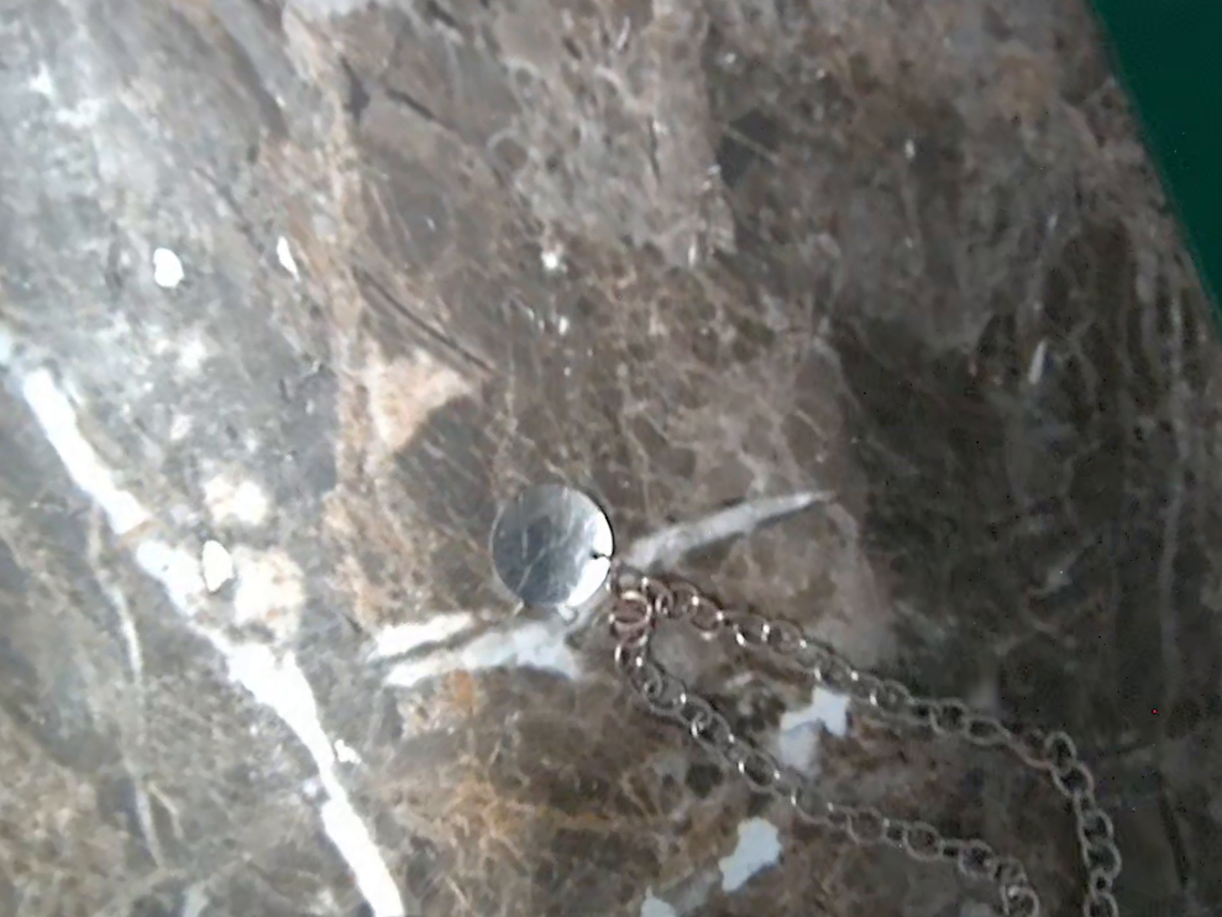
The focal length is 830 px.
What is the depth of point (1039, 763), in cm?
13.5
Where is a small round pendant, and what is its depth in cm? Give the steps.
Pixel: (555, 545)
Edge pixels: (551, 485), (551, 608)
Apparent size = 608 - 485 = 123 px
Real size ≈ 1.8 cm
Distance = focal length · real size / apparent size = 830 · 1.8 / 123 = 12.1 cm
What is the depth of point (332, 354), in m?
0.119
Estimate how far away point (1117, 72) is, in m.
0.116
